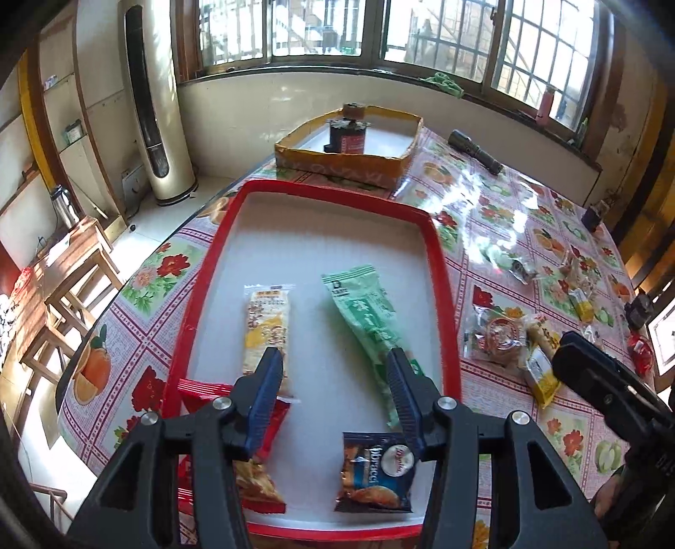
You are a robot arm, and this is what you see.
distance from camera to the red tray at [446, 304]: 21.1 centimetres.
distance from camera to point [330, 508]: 13.0 centimetres.
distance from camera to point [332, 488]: 13.8 centimetres.
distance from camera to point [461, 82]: 89.0 centimetres.
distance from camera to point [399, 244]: 26.0 centimetres.
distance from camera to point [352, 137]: 33.9 centimetres.
